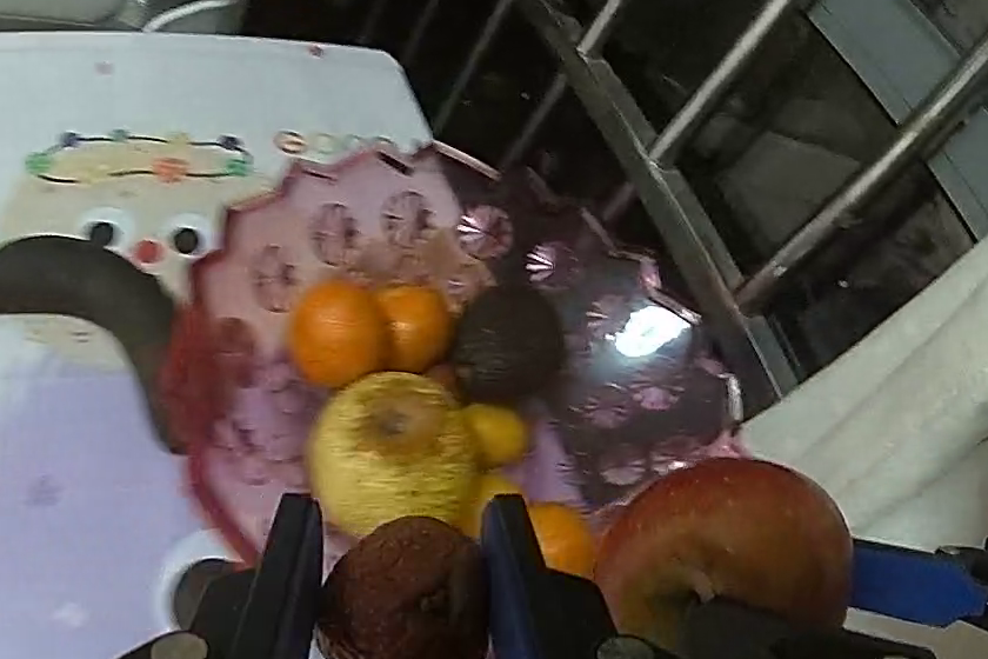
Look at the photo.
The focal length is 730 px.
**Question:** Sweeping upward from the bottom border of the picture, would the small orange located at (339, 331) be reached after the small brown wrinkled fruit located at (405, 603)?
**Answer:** Yes

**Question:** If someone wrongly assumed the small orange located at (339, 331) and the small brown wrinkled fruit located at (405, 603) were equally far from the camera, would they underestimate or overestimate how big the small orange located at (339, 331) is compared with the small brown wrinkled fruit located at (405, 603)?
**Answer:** Underestimate

